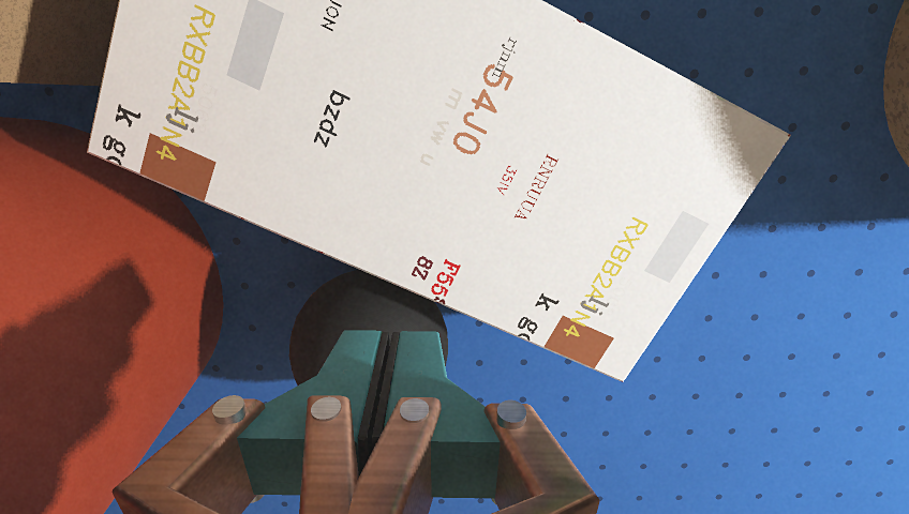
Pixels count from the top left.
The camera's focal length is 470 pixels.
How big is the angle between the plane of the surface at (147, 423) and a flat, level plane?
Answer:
84 degrees
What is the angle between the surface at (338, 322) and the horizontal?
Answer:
48 degrees
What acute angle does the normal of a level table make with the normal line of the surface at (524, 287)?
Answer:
0 degrees
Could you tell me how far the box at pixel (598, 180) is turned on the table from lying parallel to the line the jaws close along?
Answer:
24 degrees
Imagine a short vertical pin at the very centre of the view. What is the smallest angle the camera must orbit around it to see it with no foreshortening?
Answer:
71 degrees
